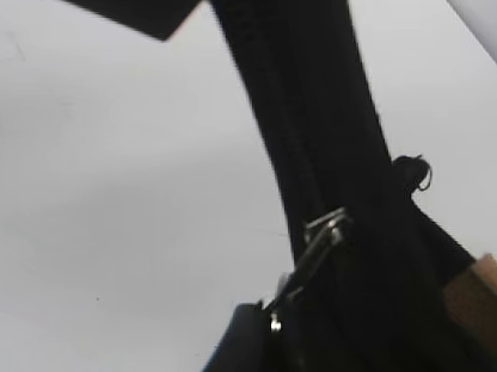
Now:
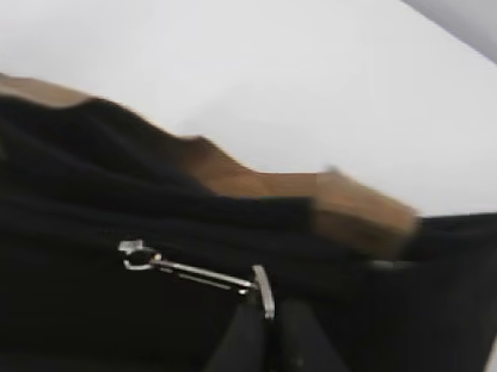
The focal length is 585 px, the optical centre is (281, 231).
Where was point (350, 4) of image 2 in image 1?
out of view
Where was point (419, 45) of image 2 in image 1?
out of view
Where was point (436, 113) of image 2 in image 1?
out of view
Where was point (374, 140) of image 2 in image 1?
out of view
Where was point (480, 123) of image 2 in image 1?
out of view
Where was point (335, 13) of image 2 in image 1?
out of view
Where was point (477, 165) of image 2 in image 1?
out of view
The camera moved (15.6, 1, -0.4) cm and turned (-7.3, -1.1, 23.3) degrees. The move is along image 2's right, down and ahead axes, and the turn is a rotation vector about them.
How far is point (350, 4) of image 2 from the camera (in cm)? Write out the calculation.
Match in image 1: out of view, so can't triangulate
Estimated depth ≈ 39.5 cm
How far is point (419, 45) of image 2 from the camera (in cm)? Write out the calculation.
Match in image 1: out of view, so can't triangulate
Estimated depth ≈ 38.2 cm
